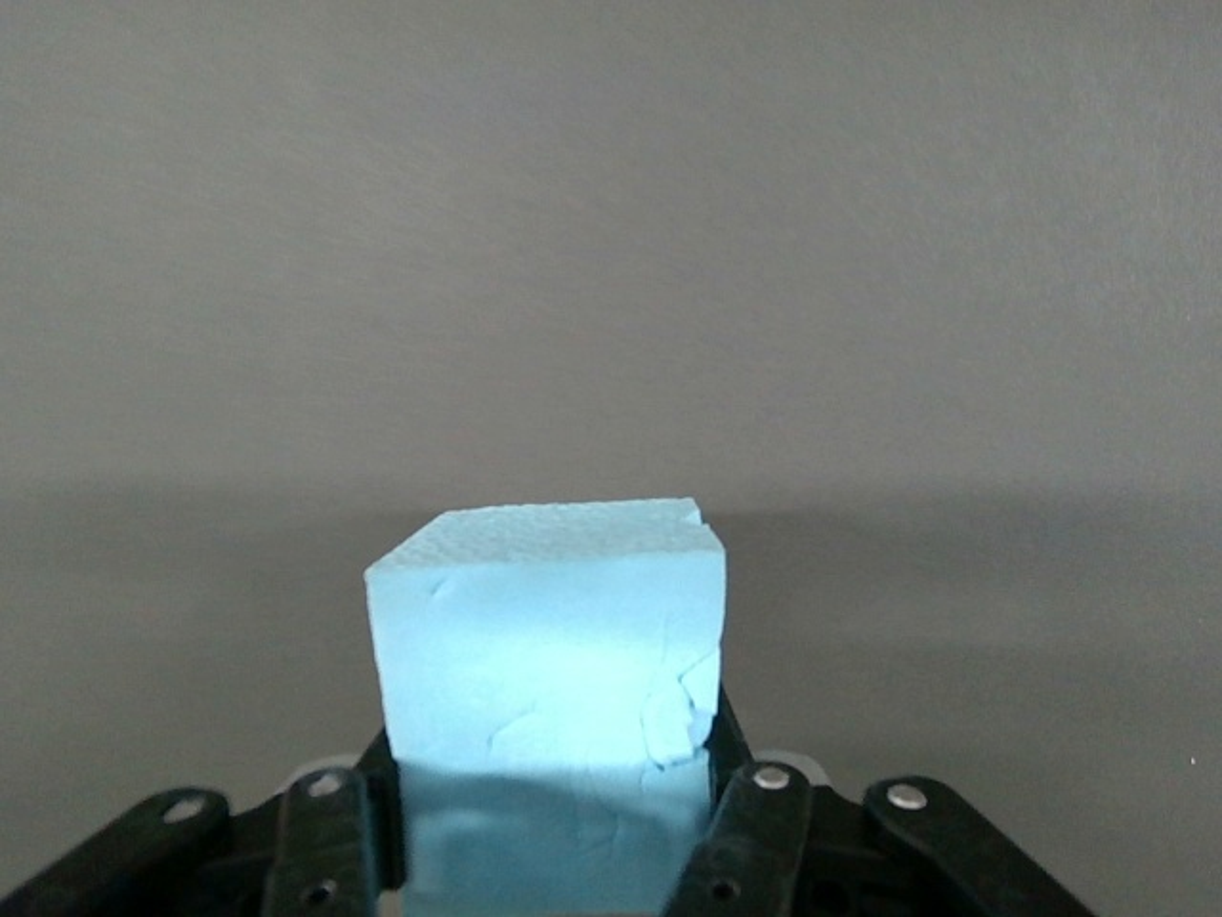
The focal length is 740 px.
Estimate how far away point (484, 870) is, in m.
0.126
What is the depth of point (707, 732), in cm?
12.5
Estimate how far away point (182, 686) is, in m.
0.273
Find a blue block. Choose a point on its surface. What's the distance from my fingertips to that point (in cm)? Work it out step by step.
Where the fingertips would meet: at (570, 746), depth ≈ 16.4 cm
Blue block: at (548, 635), depth ≈ 12.2 cm
Forward = object depth - fingertip depth = 12.2 - 16.4 = -4.2 cm
Right of the fingertips ≈ -0.1 cm
Down from the fingertips ≈ -3.5 cm
Straight-line distance = √(forward² + right² + down²) = √((-4.2)² + (-0.1)² + (-3.5)²) = 5.5 cm
